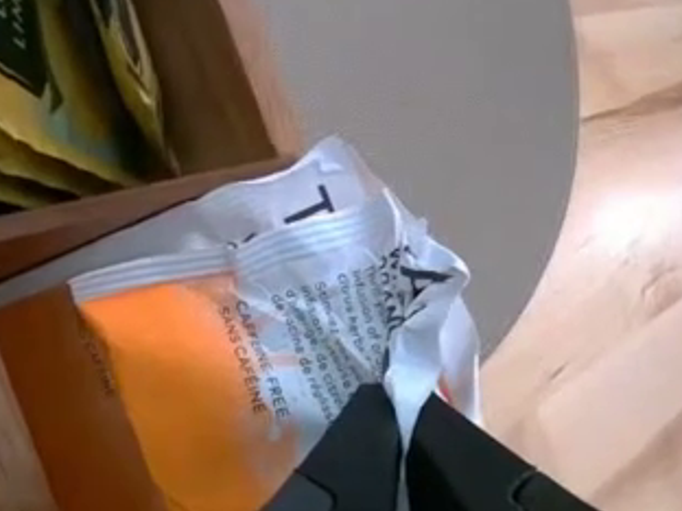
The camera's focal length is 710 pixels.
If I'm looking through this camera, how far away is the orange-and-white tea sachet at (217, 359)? 10.8 centimetres
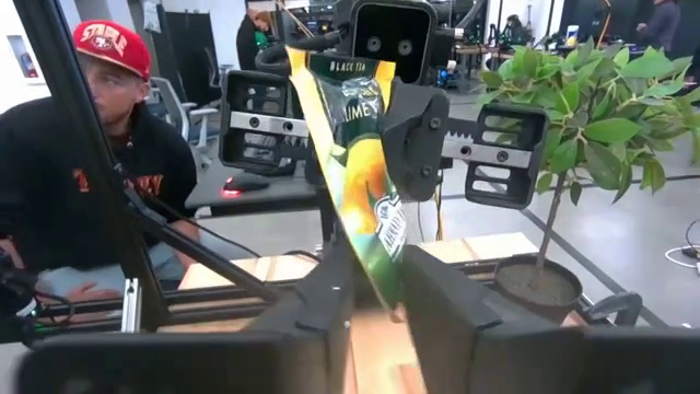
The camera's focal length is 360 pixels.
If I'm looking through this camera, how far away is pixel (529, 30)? 429.1 centimetres
